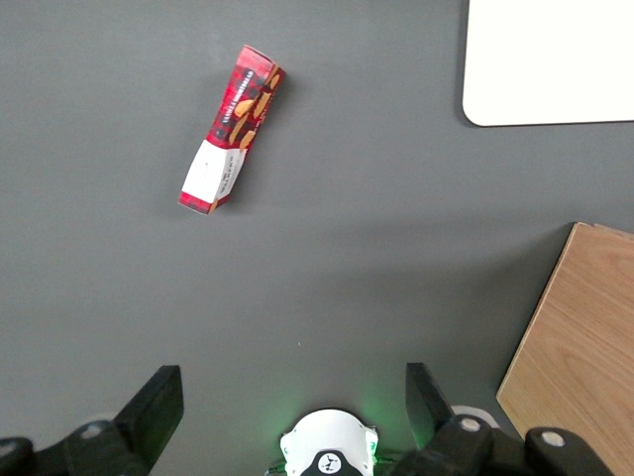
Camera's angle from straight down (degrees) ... 17
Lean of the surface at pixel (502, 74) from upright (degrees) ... 89
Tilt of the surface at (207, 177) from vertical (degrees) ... 89
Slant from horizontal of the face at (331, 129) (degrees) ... 0
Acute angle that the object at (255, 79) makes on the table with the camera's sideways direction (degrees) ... 63
